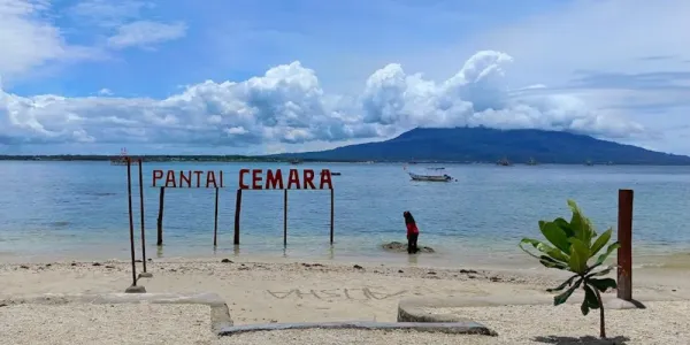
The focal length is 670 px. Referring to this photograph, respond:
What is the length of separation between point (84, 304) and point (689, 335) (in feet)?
23.0

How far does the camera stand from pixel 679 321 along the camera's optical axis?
25.0 ft

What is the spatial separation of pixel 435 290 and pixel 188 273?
5241 mm

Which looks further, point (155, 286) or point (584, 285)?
point (155, 286)

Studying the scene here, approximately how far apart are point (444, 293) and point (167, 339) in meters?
6.46

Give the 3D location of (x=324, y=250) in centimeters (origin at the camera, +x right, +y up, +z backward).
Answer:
(-64, -246, -2125)

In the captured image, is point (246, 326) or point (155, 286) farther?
point (155, 286)

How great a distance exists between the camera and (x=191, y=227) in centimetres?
2886

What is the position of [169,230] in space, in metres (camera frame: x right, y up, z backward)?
(-7.16, -2.37, -27.38)

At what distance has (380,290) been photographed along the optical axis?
473 inches

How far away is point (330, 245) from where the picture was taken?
22.4 meters

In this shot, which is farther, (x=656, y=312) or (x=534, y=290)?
(x=534, y=290)

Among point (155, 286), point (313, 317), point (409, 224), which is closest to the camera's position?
point (313, 317)

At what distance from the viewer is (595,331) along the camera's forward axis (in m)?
7.12

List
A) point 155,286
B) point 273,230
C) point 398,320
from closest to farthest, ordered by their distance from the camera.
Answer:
point 398,320 → point 155,286 → point 273,230

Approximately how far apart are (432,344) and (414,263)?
11.3 m

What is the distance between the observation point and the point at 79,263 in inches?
633

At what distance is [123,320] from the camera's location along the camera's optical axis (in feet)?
24.7

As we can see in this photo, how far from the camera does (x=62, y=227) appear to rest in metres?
28.5

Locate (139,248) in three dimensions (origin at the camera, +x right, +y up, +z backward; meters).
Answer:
(-6.43, -2.40, -21.02)

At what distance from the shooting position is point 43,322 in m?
7.42

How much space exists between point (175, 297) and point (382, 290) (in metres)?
4.46

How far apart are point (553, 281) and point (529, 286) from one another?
1.38m
